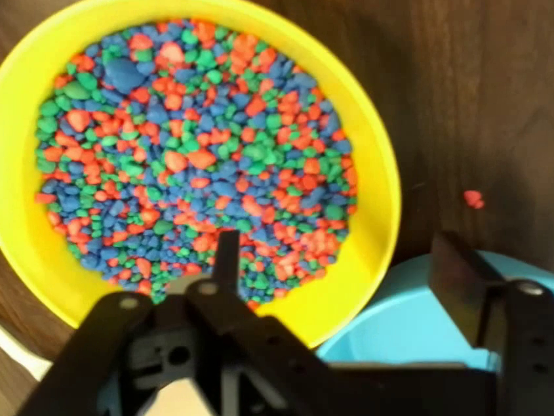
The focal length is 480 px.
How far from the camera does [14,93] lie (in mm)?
183

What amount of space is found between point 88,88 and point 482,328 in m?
0.170

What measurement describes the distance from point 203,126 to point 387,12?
96mm

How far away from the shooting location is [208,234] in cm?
24.3

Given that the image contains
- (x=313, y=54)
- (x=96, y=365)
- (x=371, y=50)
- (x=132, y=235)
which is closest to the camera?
(x=96, y=365)

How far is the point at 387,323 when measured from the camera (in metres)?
0.297

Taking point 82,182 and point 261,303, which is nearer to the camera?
point 82,182

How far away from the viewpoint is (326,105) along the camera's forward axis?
0.646ft

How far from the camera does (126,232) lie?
0.792 feet

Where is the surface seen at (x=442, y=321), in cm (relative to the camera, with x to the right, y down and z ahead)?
(10.0, 6.9, 29.9)

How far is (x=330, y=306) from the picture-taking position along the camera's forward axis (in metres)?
0.227

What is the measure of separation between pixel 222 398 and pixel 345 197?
0.419 feet

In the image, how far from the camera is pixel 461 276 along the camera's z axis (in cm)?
14.7

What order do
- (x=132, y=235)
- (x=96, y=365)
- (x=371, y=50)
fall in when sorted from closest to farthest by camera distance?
(x=96, y=365), (x=371, y=50), (x=132, y=235)

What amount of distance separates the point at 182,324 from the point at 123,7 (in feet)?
0.374

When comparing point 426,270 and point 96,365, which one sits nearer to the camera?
point 96,365

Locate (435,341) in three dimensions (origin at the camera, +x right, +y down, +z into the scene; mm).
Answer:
(98, 83, 307)

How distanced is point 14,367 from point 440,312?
309 millimetres

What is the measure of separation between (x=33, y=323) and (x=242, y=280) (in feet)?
0.584

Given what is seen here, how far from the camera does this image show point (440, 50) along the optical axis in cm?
22.2

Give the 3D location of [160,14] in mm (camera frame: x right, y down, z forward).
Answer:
(-43, -71, 174)

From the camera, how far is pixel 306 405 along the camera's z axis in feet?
0.246

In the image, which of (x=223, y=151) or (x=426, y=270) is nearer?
(x=223, y=151)
